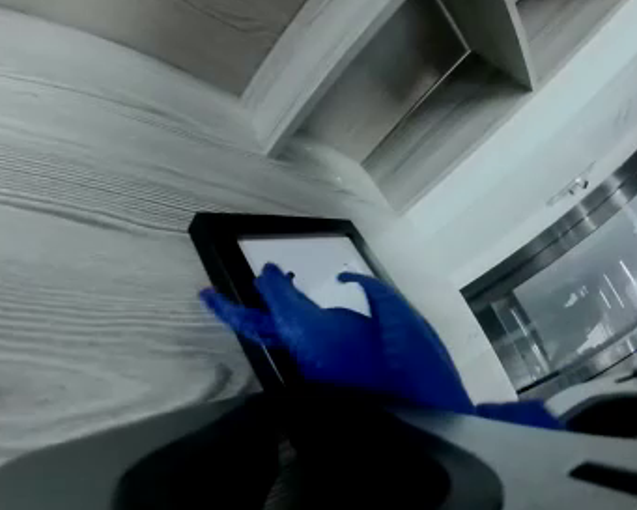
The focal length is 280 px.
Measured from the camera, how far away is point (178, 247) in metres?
0.126

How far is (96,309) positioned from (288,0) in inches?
13.70

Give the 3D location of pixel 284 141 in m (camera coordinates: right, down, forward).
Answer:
(-0.031, -0.107, 0.253)

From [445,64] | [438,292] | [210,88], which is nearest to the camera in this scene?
[210,88]

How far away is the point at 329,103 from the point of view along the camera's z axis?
1.244ft

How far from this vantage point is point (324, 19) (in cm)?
22.9

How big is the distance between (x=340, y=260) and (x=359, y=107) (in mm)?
306

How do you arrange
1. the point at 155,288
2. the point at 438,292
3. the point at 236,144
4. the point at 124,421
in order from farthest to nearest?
the point at 438,292 > the point at 236,144 > the point at 155,288 > the point at 124,421

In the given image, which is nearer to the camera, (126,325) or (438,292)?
(126,325)

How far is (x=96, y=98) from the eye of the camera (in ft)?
0.487

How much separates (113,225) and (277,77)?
0.793ft

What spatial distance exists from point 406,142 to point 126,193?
0.428m

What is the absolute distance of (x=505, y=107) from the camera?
0.335 m

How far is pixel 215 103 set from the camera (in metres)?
0.262

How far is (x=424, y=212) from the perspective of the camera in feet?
1.595

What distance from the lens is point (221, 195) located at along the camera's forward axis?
175 mm

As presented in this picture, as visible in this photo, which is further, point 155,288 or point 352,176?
point 352,176

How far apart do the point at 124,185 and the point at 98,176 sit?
1.4cm

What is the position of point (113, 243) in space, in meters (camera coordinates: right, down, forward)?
(-0.087, -0.005, 0.103)

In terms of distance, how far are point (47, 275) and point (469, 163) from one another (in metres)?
0.457

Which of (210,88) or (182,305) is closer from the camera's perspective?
(182,305)

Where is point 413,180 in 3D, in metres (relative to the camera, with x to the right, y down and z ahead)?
(0.149, -0.117, 0.425)

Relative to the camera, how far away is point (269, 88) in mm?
273
